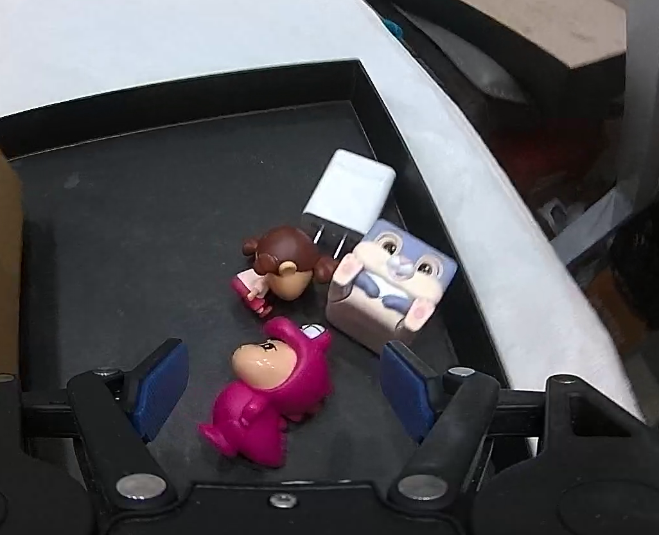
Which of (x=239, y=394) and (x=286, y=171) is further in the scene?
(x=286, y=171)

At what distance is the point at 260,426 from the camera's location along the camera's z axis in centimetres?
19.0

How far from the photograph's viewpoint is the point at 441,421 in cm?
8.0

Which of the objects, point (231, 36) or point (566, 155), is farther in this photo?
point (566, 155)

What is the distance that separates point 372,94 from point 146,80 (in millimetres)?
177

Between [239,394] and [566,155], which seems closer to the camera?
[239,394]

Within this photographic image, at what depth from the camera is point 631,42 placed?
296 millimetres

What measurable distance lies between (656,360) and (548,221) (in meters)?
0.39

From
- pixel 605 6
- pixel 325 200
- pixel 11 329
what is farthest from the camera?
pixel 605 6

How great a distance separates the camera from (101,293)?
23.2cm

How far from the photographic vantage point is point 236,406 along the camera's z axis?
188 millimetres

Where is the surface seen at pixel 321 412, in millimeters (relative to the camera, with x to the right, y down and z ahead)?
(-3, 67, 215)

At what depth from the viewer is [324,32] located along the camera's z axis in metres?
0.38

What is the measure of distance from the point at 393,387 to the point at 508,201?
0.20 metres

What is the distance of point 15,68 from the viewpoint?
337 millimetres

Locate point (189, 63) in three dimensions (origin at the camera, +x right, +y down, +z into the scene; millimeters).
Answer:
(-109, -161, 344)

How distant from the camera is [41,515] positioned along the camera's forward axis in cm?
4.6

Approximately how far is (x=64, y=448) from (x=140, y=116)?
212 mm

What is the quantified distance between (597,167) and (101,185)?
2.224ft

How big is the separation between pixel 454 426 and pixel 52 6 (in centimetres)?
54.6

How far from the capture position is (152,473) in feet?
0.20

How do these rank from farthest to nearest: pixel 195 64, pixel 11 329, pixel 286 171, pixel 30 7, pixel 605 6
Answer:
1. pixel 605 6
2. pixel 30 7
3. pixel 195 64
4. pixel 286 171
5. pixel 11 329

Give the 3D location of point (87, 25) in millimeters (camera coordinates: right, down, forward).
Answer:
(-230, -233, 376)
